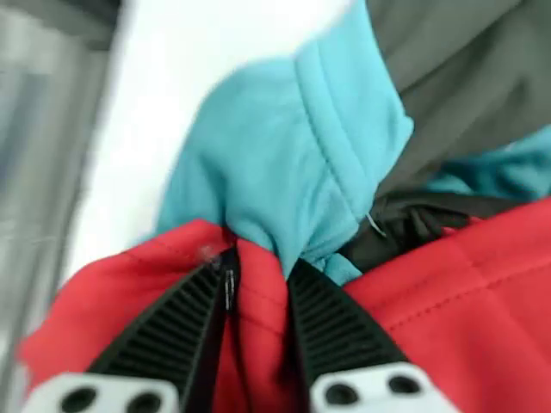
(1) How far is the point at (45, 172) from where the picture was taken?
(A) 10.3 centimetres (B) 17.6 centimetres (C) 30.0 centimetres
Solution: C
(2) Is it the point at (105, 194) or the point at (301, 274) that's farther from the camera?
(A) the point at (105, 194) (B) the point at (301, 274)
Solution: A
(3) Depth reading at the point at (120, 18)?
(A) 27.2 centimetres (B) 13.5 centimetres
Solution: A
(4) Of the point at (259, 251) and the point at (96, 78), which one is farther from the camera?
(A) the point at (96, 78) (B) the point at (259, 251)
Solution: A
